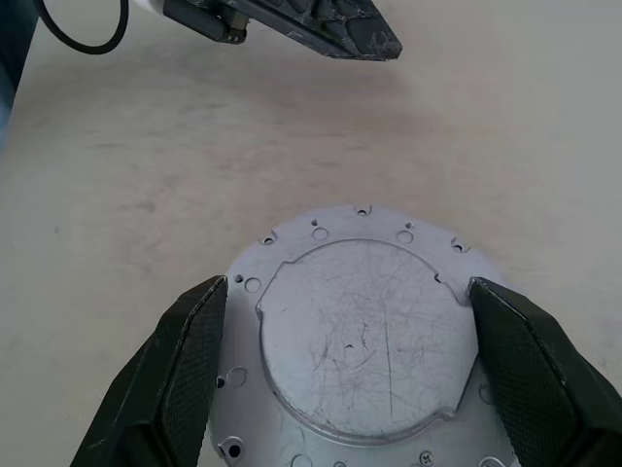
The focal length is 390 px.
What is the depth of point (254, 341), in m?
0.096
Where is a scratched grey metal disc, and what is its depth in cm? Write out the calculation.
Position in the image: (351, 369)
Opposite edges: (224, 336), (475, 336)
Size in the image = 475 - 224 = 251 px
True size ~ 6.3 cm
Distance = focal length * true size / size in the image = 390 * 6.3 / 251 = 9.8 cm
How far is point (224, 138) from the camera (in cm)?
19.5
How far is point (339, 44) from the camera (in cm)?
14.0
